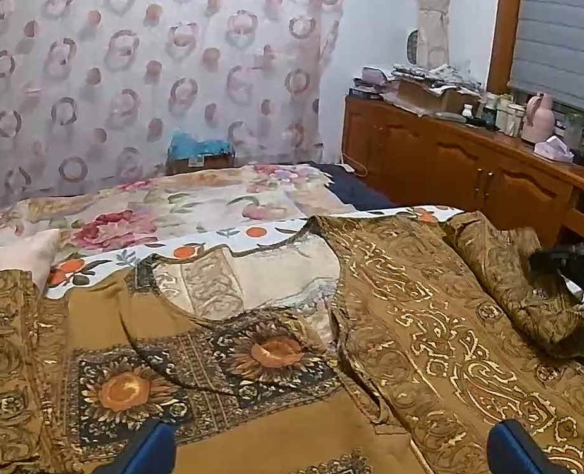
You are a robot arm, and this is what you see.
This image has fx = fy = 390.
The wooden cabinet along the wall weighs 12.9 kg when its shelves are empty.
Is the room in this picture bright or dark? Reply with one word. Bright
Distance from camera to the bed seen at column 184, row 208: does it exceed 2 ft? yes
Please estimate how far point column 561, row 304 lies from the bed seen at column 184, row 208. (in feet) ~3.6 ft
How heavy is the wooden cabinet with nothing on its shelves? The wooden cabinet weighs 12.9 kg with its shelves empty.
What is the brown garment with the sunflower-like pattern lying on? a bed
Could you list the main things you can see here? There is a patterned brown garment on a bed with floral bedding, a curtain with circles on it, and a wooden cabinet with a pink jug and various items on top.
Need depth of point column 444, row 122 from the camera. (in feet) ~5.4 ft
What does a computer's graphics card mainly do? renders images for display
